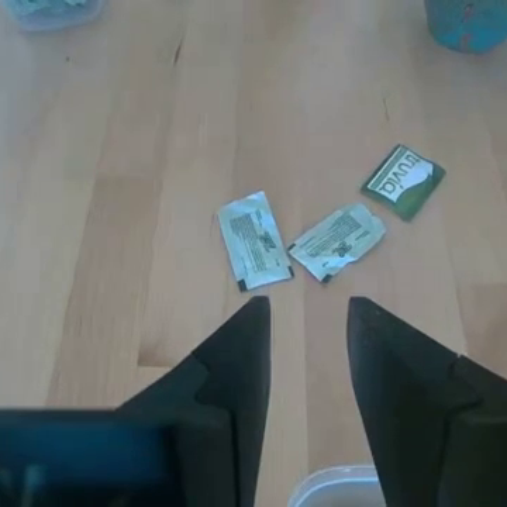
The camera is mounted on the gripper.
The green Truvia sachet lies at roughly 31.1 cm from the camera.
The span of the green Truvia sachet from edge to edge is 3.9 cm.
